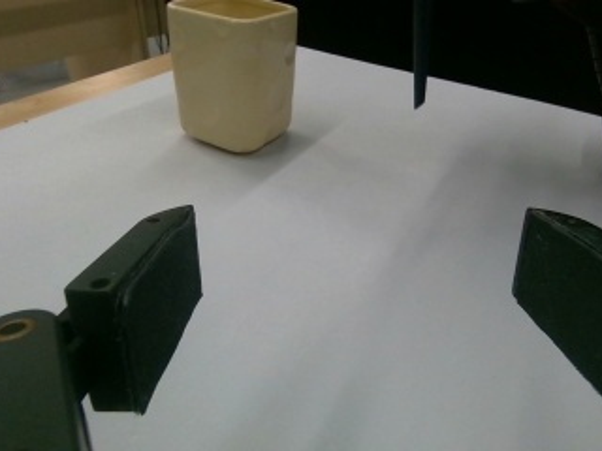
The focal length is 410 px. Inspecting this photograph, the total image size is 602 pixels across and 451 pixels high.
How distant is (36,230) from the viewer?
26.6 cm

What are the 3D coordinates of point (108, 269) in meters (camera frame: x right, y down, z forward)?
(-0.034, 0.008, 0.072)

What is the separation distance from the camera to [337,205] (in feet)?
1.008

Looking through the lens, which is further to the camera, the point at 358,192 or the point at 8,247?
the point at 358,192

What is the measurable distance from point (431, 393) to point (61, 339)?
0.177 meters

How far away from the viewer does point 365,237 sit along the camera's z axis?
0.921 feet

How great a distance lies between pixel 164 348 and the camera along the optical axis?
8.2 centimetres

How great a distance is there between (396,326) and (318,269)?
58 mm

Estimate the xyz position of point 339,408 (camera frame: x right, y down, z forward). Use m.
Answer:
(0.018, 0.084, 0.186)

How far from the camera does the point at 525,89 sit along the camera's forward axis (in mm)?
645

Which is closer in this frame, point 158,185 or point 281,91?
point 158,185

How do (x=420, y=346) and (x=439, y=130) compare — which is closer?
(x=420, y=346)

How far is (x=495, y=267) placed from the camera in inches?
10.45

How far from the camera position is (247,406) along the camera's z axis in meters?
0.184

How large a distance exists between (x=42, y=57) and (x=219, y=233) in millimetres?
1658

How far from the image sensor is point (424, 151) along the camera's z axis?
1.255 ft

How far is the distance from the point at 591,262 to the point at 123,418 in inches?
7.25

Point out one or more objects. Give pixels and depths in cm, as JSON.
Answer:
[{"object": "cup", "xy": [230, 70], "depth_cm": 30.8}]
